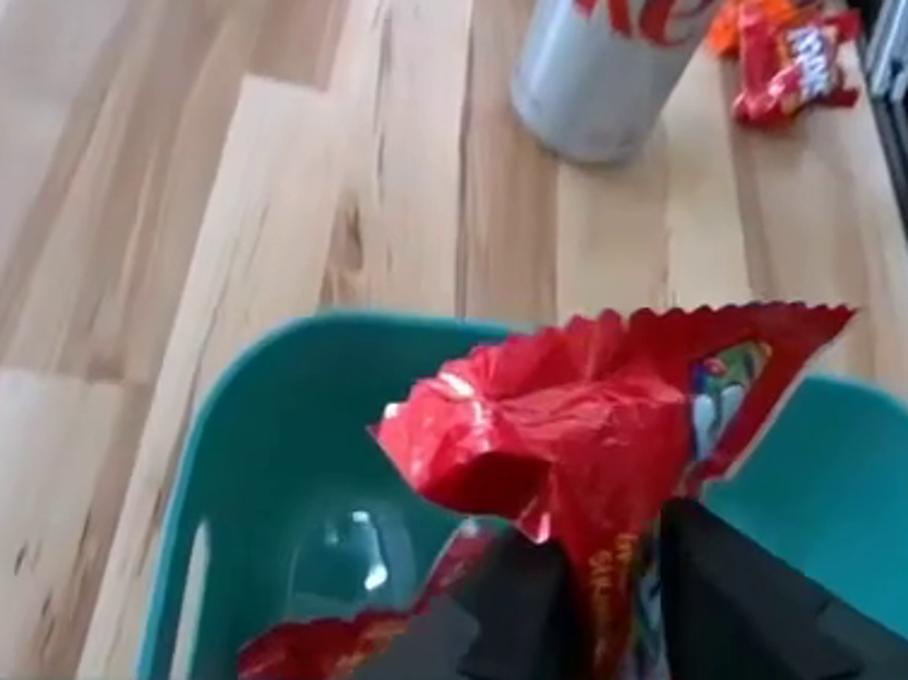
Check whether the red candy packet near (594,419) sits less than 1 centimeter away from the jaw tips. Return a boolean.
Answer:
false
